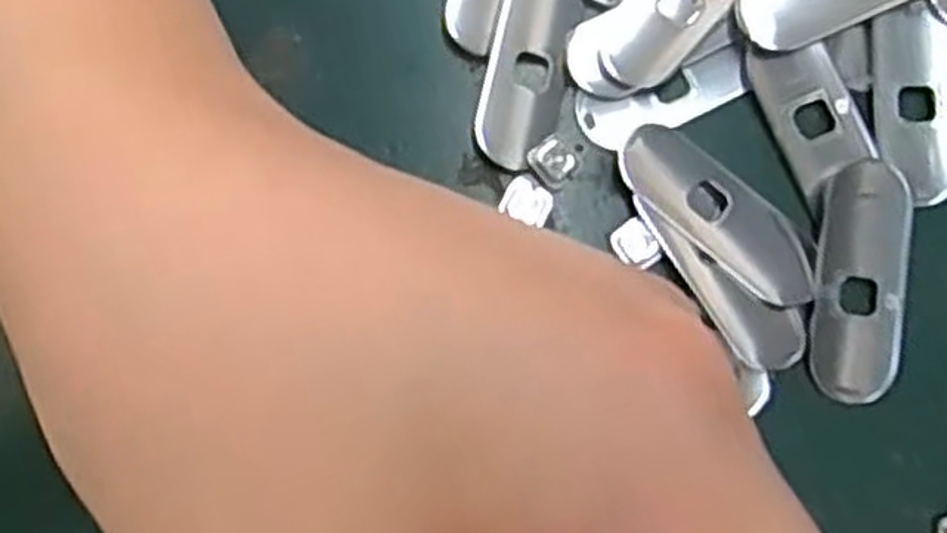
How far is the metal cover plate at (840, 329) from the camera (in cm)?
21.9
